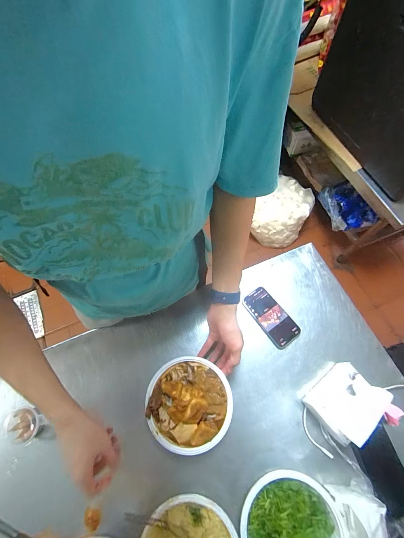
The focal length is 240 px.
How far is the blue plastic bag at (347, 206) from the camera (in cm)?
132.2
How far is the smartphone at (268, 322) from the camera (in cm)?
58.9
